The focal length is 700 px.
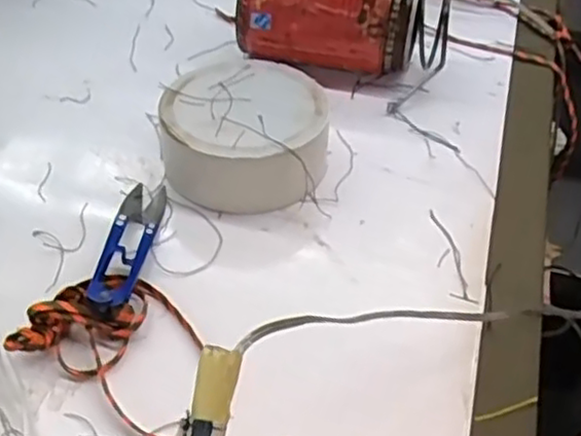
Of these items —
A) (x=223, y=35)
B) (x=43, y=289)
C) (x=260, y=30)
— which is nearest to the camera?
(x=43, y=289)

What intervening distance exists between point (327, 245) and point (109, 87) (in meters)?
0.199

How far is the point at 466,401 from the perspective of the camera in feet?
0.942

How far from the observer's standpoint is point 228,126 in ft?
1.181

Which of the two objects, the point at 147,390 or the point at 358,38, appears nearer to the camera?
the point at 147,390

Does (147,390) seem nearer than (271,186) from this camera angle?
Yes

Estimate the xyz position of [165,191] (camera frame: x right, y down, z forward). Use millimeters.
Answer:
(-69, -14, 379)

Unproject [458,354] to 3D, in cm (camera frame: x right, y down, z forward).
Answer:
(7.2, 5.8, 30.2)

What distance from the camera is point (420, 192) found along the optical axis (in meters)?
0.383

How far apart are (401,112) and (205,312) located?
19.9 centimetres

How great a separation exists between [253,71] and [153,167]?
0.079 m

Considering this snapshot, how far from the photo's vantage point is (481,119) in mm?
437

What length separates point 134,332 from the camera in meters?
0.304

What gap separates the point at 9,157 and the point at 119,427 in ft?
0.644

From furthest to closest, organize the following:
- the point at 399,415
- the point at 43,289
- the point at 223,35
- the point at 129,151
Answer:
the point at 223,35
the point at 129,151
the point at 43,289
the point at 399,415

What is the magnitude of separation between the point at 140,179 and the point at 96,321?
10.9 cm

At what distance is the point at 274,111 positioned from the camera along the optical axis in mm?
369

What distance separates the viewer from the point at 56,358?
292mm

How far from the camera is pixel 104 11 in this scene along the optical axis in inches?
21.05

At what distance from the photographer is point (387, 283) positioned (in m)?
0.332

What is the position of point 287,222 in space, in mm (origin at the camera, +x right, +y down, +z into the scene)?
(-2, 2, 365)

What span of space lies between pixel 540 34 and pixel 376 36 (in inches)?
6.10

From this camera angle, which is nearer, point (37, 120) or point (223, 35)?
point (37, 120)
